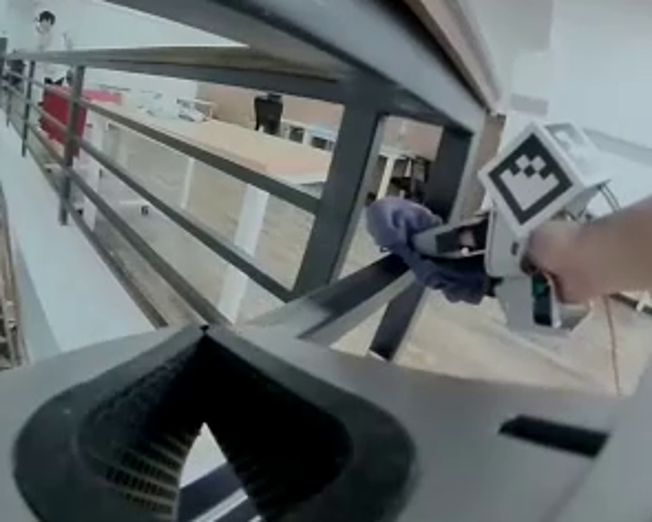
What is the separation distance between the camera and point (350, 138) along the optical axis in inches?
19.96

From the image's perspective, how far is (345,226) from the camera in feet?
1.792

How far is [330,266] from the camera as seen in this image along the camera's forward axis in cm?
57.6

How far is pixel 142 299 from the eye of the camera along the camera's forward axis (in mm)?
976

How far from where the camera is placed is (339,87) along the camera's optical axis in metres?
0.492

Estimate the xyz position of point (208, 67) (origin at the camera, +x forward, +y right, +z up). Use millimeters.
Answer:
(612, -236, 418)

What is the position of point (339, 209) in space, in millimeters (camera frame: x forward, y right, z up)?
(544, 22, 81)

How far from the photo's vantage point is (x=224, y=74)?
0.605 meters

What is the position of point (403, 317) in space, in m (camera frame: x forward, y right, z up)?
(0.551, 0.118, -0.086)

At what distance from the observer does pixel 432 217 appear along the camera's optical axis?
398 millimetres

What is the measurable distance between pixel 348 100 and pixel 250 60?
0.713ft

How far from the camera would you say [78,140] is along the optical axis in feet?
3.652

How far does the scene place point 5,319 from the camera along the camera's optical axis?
2.640 m
